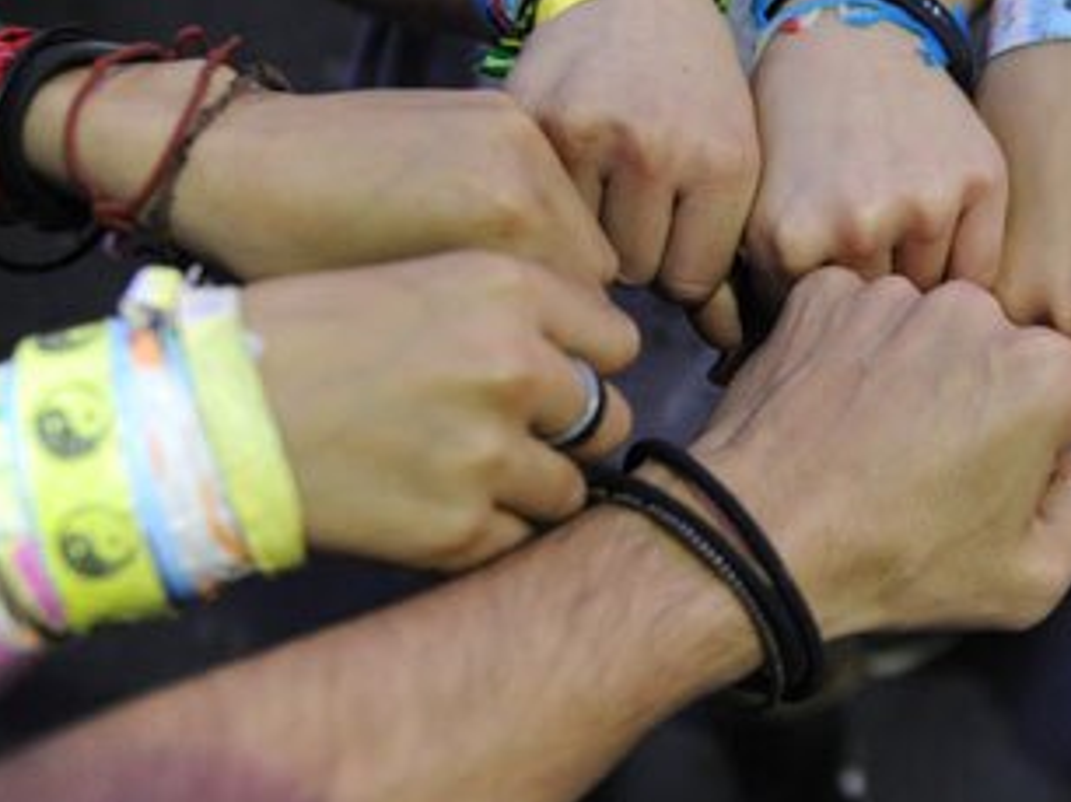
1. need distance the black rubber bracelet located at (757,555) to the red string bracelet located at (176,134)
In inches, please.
6.4 in
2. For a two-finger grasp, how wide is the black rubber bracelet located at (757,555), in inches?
0.2 in
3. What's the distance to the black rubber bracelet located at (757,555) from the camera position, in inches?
16.9 in
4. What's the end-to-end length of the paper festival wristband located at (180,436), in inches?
2.5 in
